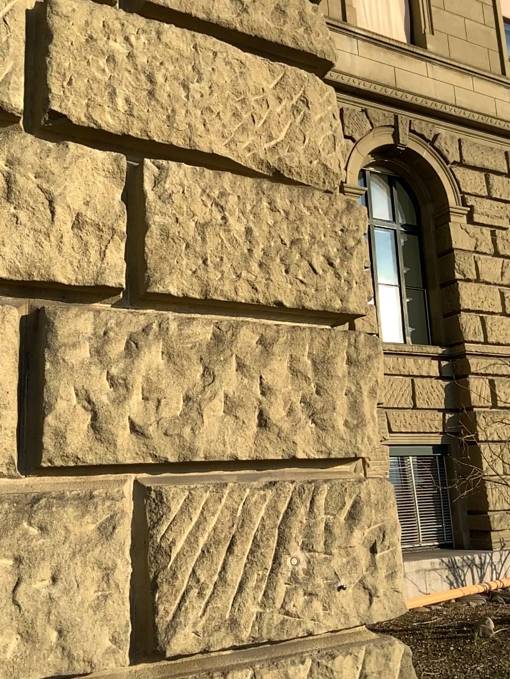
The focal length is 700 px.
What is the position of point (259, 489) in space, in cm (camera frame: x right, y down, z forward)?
(1, 46, 213)

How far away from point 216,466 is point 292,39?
5.34 feet

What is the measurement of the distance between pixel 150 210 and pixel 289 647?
137 cm

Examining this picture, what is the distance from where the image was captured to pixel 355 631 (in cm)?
218

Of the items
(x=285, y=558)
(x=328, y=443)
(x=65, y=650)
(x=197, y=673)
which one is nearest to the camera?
(x=65, y=650)

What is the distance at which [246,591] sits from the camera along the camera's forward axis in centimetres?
202

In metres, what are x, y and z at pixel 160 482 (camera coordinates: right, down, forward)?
(-0.27, 0.41, 2.01)

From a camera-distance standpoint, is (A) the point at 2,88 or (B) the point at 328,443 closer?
(A) the point at 2,88

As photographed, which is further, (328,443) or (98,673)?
(328,443)

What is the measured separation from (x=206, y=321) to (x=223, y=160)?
0.59 m

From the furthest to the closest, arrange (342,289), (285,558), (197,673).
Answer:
1. (342,289)
2. (285,558)
3. (197,673)

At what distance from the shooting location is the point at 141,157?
2200mm

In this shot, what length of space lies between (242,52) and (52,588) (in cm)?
188

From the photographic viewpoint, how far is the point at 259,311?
225 centimetres

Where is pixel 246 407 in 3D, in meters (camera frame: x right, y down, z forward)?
(-0.03, 0.21, 2.14)

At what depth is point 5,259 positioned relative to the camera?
192 cm

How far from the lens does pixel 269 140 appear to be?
249cm

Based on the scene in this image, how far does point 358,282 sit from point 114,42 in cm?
113

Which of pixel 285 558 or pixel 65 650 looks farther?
pixel 285 558

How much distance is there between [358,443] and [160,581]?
77 cm

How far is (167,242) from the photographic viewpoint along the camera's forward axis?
2.16 metres

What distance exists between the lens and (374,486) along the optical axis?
7.49 ft

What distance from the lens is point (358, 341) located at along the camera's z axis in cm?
239
